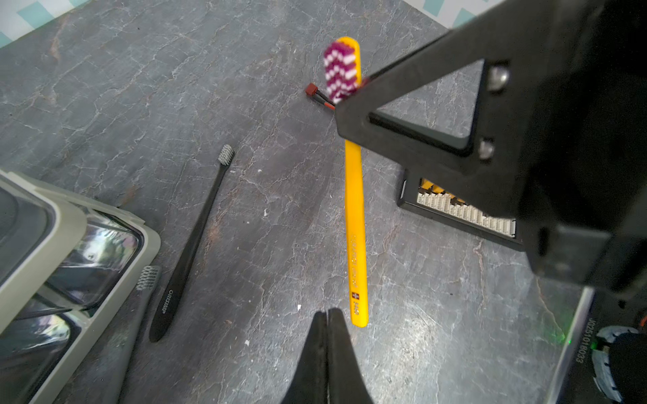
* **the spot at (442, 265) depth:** 235 mm.
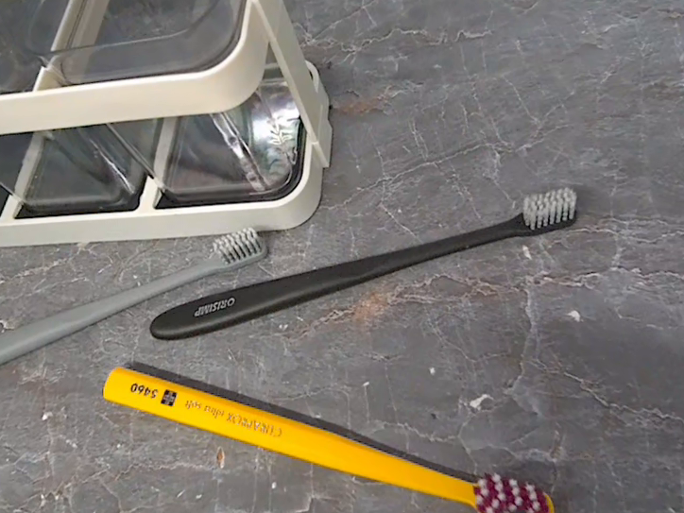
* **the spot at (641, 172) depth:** 266 mm.
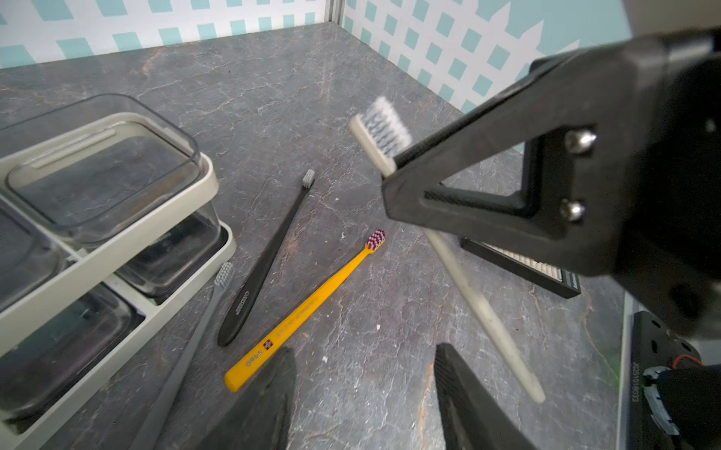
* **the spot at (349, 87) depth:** 448 mm.
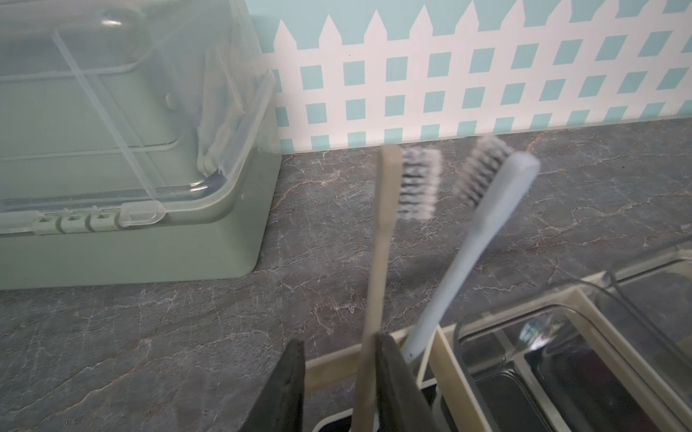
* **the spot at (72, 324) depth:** 245 mm.
